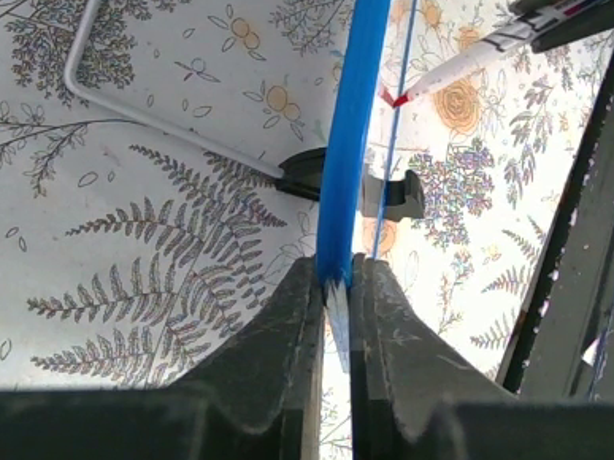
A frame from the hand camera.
Measured in 3D, the distance from the spot at column 197, row 262 to the metal stand bar at pixel column 88, row 21 is 0.11 m.
The camera sees the metal stand bar at pixel column 88, row 21 at a depth of 0.27 m.
The photo places the spot at column 425, row 164 at a depth of 0.38 m.
Seen from the camera, the spot at column 137, row 240 lies at a depth of 0.27 m.
